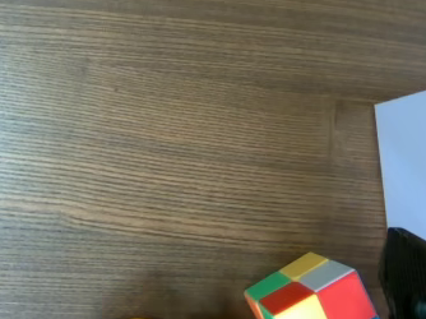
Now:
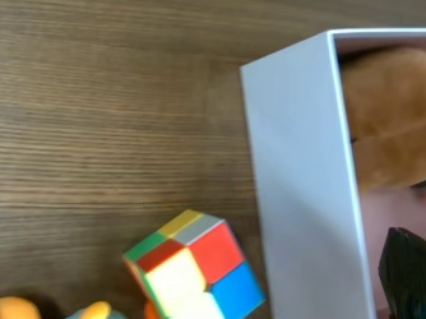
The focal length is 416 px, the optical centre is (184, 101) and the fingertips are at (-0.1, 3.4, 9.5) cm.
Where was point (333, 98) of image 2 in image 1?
out of view
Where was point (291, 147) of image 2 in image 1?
out of view
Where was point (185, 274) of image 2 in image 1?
out of view
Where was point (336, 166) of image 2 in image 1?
out of view
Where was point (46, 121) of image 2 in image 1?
[177, 154]
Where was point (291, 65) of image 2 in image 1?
out of view
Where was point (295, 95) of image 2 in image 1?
out of view
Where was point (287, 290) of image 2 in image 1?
out of view
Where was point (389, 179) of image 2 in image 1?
out of view
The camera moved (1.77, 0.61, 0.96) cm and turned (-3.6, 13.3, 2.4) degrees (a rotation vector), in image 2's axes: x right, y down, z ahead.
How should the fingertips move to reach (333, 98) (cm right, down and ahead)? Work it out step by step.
Match in image 1: out of view, so can't triangulate
Depth by eye ≈ 20.7 cm
Right of the camera = (x - centre x) × depth / focal length = (333 - 184) × 20.7 / 416 = 7.4 cm
Down from the camera = (y - centre y) × depth / focal length = (98 - 101) × 20.7 / 416 = -0.1 cm
Offset = (right, down, depth) - fingertips = (7.4, -0.1, 20.7) - (-0.1, 3.4, 9.5) = (7.5, -3.5, 11.2) cm
Between the fingers? no
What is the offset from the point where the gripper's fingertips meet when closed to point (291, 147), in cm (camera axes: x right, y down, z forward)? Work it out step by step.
Match in image 1: out of view, so can't triangulate
Depth by eye ≈ 24.1 cm
Right of the camera = (x - centre x) × depth / focal length = (291 - 184) × 24.1 / 416 = 6.2 cm
Down from the camera = (y - centre y) × depth / focal length = (147 - 101) × 24.1 / 416 = 2.7 cm
Offset = (right, down, depth) - fingertips = (6.2, 2.7, 24.1) - (-0.1, 3.4, 9.5) = (6.3, -0.7, 14.6) cm
Between the fingers? no
